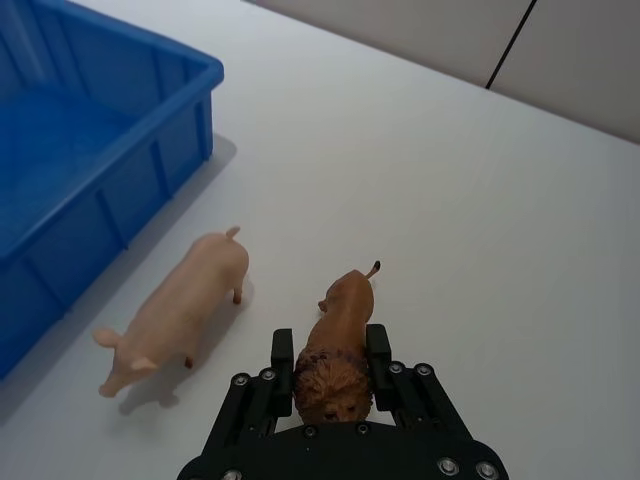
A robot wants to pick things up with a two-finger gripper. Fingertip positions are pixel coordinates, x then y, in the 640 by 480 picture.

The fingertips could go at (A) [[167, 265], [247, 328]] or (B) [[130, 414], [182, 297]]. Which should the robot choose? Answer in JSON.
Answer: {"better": "A", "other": "finger_hits_object"}

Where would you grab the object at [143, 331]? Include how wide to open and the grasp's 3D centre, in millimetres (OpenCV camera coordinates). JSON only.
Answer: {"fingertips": [[167, 266], [240, 338]], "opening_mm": 61, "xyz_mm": [-63, 33, 213]}

